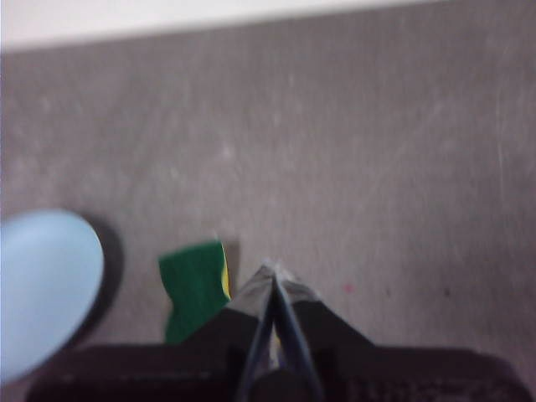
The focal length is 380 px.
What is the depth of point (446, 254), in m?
0.38
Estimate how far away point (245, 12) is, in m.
0.68
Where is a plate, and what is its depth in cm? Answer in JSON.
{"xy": [46, 289], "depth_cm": 42.5}
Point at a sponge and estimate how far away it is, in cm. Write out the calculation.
Position in the image: (195, 289)
Edges: (168, 294), (229, 289)
Apparent span = √((229 - 168)² + (294 - 289)²) = 61 px
Actual span ≈ 5.9 cm
Depth = focal length × actual span / apparent span = 380 × 5.9 / 61 = 36.8 cm
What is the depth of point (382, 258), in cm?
38.9
